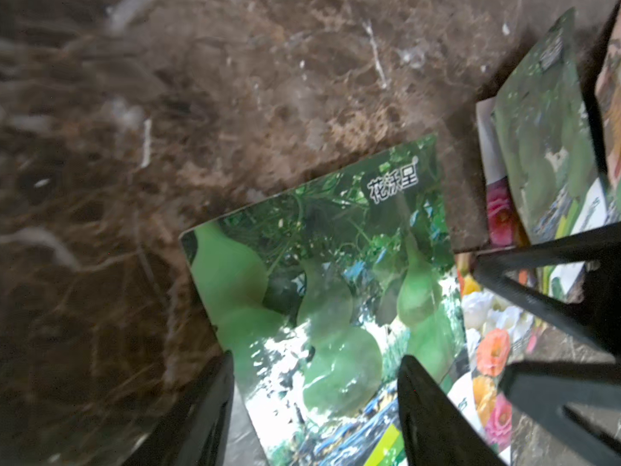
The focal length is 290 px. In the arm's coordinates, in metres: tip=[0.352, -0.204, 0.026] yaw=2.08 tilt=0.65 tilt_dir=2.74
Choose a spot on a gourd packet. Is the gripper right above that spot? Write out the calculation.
Gourd packet: at (317, 273)
Going straight down, the gripper lands at: (290, 348)
Error right in the image ≈ 0.011 m
Error up in the image ≈ 0.025 m
Image right, in the arm's axes = (cos(yaw), sin(yaw)) = (cos(2.08), sin(2.08)) = (-0.487, 0.873)
Image up, in the arm's axes = (-sin(yaw), cos(yaw)) = (-0.873, -0.487)
Move = error right * image right + error up * image up = 0.011 * (-0.487, 0.873) + 0.025 * (-0.873, -0.487) = (-0.027, -0.003) m
Target = tip + move = (0.352, -0.204) + (-0.027, -0.003) = (0.325, -0.207) m
Length of the move = sqrt((-0.027)^2 + (-0.003)^2) = 0.027 m
Lined up (within 0.02 m)? 0.027 >= 0.02, so no
